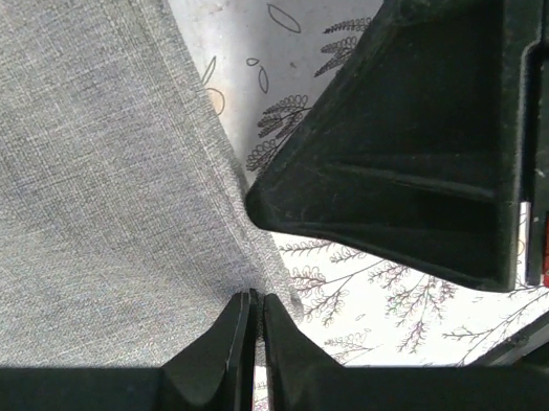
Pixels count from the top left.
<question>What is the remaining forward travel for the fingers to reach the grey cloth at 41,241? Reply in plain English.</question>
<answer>Projected onto the approach axis, the distance from the fingertips to the grey cloth at 41,241 comes to 1.0 cm.</answer>
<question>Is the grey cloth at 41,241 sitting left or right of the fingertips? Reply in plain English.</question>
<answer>Relative to my fingers, the grey cloth at 41,241 is on my left.</answer>
